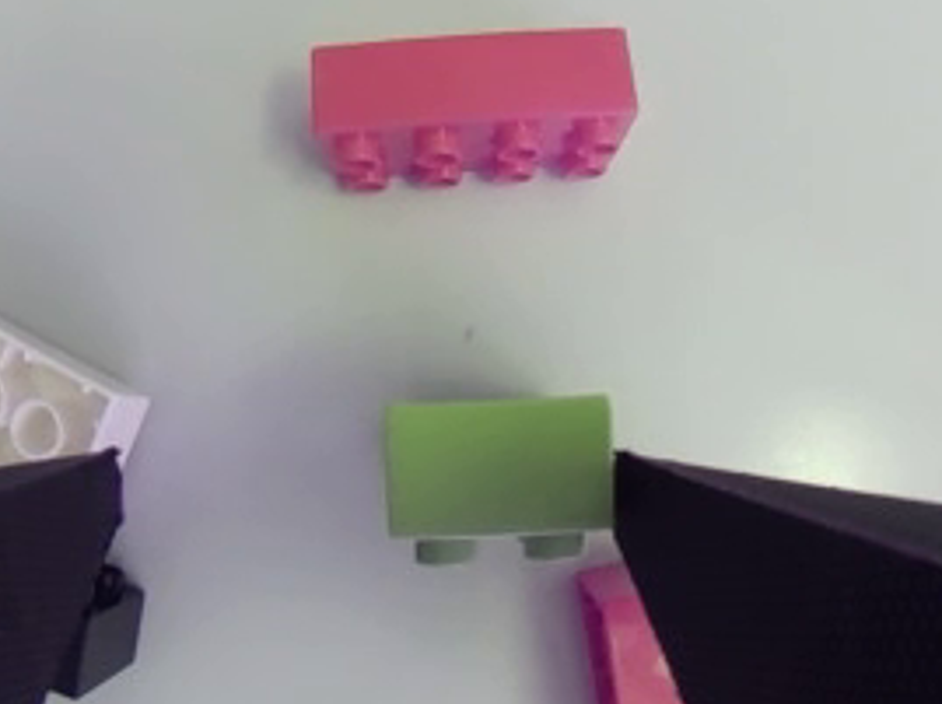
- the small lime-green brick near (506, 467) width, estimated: 1.9 centimeters
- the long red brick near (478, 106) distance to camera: 14.9 centimeters
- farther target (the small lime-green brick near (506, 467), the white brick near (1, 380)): The white brick
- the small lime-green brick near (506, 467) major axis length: 3.1 centimeters
